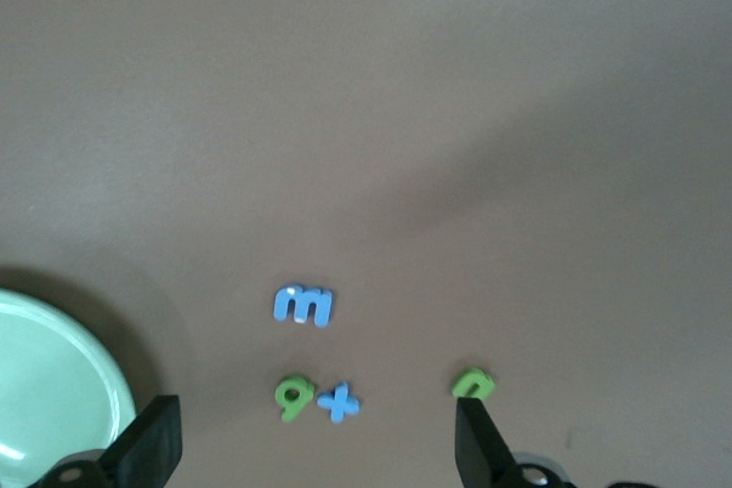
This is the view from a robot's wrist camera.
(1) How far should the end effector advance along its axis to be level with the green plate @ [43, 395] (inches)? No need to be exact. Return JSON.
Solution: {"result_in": 7}
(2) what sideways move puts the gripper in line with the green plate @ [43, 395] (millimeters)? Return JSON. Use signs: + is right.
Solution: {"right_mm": -209}
